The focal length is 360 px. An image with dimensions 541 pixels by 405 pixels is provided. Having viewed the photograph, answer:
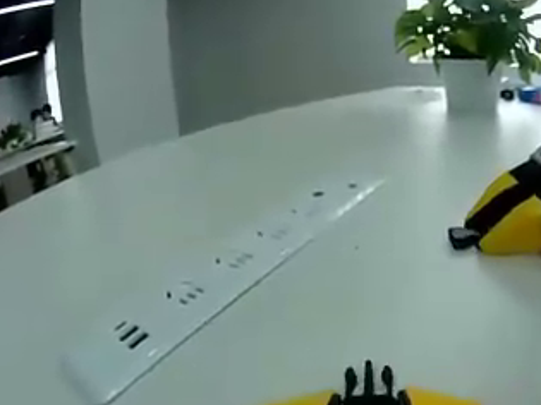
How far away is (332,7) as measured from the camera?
2.249 metres

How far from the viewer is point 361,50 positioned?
2243mm

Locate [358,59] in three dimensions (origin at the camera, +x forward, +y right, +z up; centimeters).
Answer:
(228.2, 54.8, 97.7)

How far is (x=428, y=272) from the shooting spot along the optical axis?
19.2 centimetres

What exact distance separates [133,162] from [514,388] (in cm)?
69.3

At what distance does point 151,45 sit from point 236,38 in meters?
0.791

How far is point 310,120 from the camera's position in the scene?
80.3 centimetres

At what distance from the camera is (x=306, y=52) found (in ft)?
8.184

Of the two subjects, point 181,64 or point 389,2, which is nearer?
point 389,2

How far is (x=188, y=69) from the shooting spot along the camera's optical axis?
3272mm

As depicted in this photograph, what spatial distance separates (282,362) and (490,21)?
788 mm

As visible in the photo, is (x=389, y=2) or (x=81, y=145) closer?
(x=389, y=2)

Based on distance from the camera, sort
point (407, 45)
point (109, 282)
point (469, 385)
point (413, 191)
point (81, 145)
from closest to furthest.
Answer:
point (469, 385)
point (109, 282)
point (413, 191)
point (407, 45)
point (81, 145)

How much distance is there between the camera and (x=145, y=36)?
2254 mm

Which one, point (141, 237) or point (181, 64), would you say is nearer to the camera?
point (141, 237)

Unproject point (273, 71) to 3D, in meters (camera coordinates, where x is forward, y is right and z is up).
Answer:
(2.723, -0.009, 1.017)

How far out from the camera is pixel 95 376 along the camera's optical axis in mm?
155

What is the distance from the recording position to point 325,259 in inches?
8.92

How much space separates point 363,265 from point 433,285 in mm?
47

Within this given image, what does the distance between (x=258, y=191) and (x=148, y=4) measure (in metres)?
2.450

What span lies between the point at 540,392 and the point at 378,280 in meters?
0.109

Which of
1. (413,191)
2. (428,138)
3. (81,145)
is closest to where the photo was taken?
(413,191)

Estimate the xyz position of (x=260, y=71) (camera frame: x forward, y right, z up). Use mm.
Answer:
(2799, -120, 1043)
